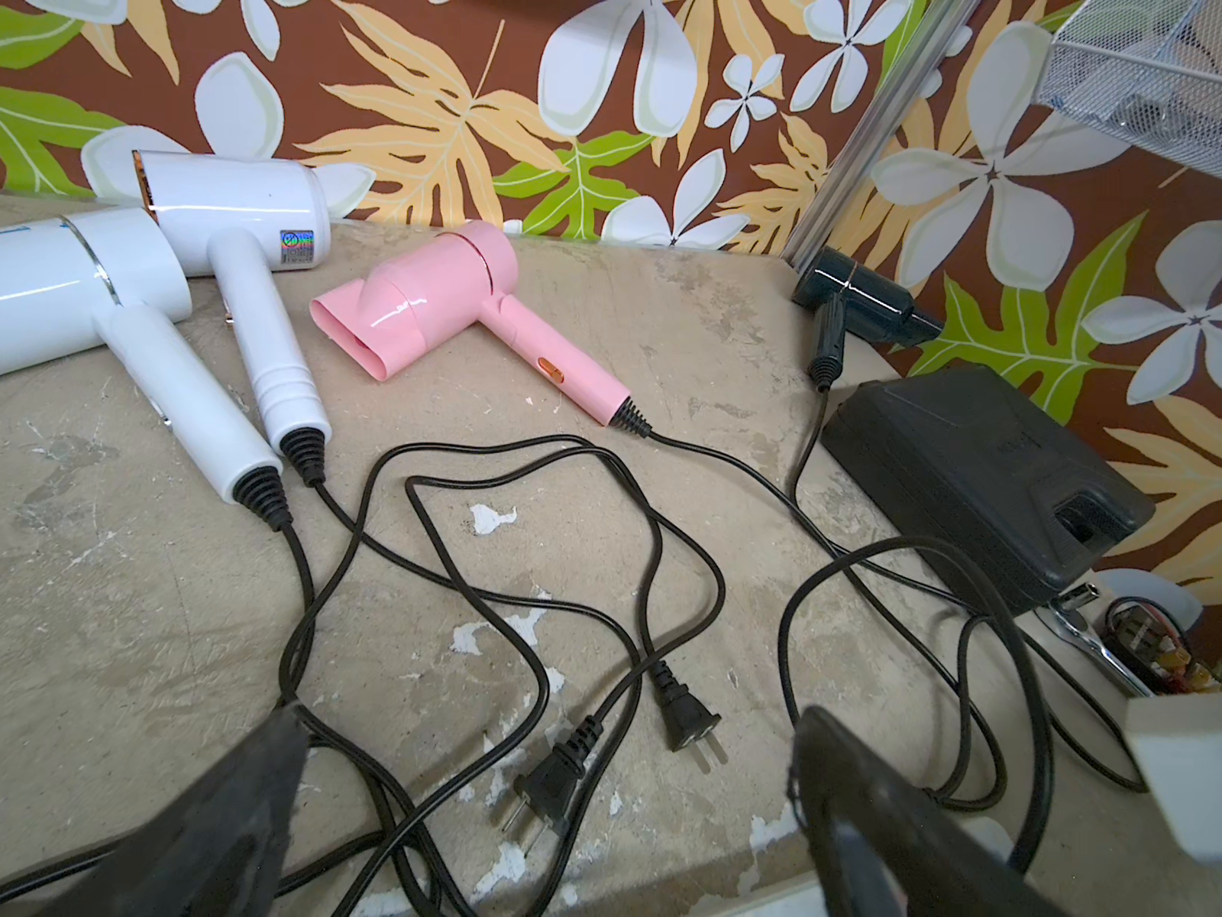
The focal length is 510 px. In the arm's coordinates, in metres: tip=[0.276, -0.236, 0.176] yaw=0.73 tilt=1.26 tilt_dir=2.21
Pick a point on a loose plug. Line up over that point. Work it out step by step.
Loose plug: pixel (558, 782)
Going straight down, the gripper lands at: (439, 874)
Error right in the picture ≈ 0.046 m
Error up in the picture ≈ 0.031 m
Picture right, in the arm's axes = (cos(yaw), sin(yaw)) = (cos(0.73), sin(0.73)) = (0.745, 0.667)
Picture up, in the arm's axes = (-sin(yaw), cos(yaw)) = (-0.667, 0.745)
Move = error right × picture right + error up × picture up = 0.046 × (0.745, 0.667) + 0.031 × (-0.667, 0.745) = (0.014, 0.054) m
New position = tip + move = (0.276, -0.236) + (0.014, 0.054) = (0.290, -0.182) m
Distance to move = √(0.014² + 0.054²) = 0.056 m
Lined up to begin with (within 0.02 m)? 0.056 ≥ 0.02, so no
